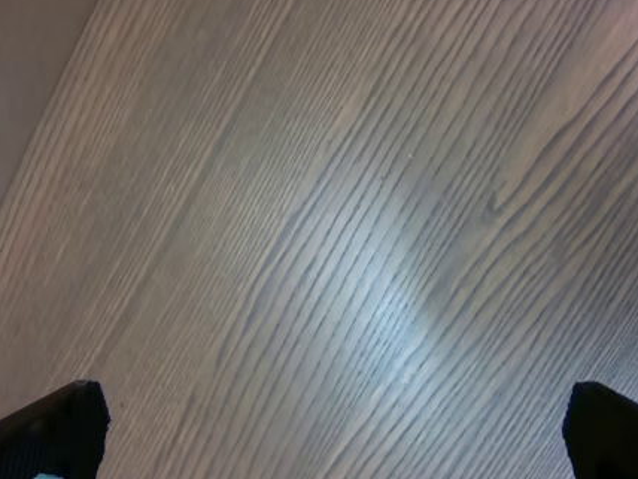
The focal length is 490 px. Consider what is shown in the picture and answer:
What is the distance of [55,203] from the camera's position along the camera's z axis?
43.1 centimetres

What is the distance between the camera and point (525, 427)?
32.1 centimetres

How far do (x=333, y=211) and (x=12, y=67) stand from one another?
294 millimetres

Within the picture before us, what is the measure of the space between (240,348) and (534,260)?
22.5 centimetres

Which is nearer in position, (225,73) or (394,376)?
(394,376)

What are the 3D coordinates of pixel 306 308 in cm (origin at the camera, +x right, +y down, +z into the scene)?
(-0.9, 5.1, 36.4)

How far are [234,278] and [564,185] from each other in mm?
246

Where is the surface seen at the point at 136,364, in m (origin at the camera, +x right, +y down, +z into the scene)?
(-0.152, 0.104, 0.407)

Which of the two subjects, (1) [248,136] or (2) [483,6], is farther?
(1) [248,136]

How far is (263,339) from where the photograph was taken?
37.4cm

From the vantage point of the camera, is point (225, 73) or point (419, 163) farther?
point (225, 73)

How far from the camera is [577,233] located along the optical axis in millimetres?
312

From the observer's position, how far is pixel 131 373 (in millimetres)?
408

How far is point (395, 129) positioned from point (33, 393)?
39.0cm

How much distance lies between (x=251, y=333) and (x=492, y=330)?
0.584 ft

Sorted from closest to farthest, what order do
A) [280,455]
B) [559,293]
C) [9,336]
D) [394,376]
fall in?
1. [559,293]
2. [394,376]
3. [280,455]
4. [9,336]

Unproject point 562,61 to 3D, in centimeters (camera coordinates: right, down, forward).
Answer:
(16.2, -11.7, 31.4)

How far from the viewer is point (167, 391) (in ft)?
1.307

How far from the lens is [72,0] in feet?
1.342

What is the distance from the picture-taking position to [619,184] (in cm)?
30.4

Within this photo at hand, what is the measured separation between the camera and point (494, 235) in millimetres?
326

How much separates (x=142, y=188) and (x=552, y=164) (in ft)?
1.034

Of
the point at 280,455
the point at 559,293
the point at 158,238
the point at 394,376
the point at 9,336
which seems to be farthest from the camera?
the point at 9,336
